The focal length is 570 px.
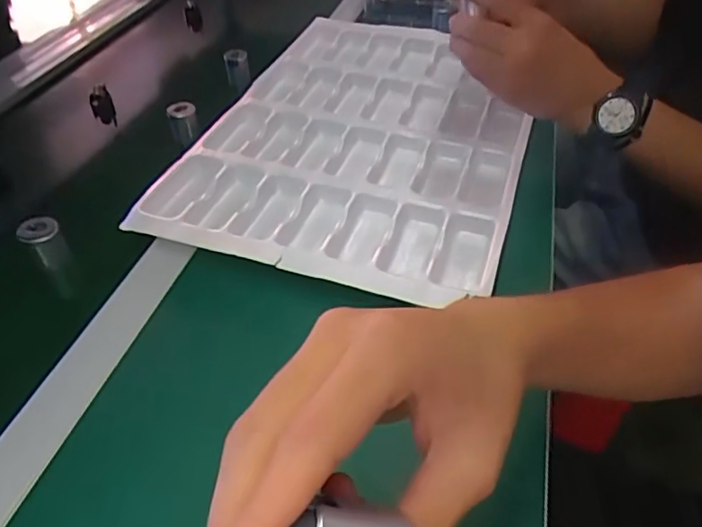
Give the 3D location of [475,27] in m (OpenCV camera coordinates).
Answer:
(0.105, -0.198, 0.474)

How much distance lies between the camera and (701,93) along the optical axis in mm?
524

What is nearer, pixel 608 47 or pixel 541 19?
pixel 541 19

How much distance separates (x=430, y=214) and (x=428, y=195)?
0.023 m

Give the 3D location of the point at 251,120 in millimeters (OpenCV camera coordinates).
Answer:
(-108, -155, 618)

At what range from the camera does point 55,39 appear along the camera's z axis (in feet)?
3.170

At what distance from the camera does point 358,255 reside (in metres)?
0.470

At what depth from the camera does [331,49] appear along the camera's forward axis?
27.47 inches

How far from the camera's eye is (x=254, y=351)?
438 millimetres

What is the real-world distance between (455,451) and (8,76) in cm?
115.7

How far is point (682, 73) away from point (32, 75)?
105.2 cm

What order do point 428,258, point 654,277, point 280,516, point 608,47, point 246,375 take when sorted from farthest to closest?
point 608,47, point 428,258, point 246,375, point 654,277, point 280,516

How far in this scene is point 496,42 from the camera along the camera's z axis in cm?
46.9

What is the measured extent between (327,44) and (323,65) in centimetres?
4.5

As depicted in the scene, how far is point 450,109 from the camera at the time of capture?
24.09 inches

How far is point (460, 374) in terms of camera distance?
20.3cm

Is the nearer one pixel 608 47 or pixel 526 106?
pixel 526 106

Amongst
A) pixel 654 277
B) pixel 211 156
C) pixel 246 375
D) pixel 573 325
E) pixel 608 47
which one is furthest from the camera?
pixel 608 47

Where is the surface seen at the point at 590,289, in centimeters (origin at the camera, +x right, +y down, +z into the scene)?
(14.3, 1.5, 33.9)

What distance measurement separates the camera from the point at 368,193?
515mm

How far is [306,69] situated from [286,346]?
0.385 m

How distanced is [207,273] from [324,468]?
31.4 cm
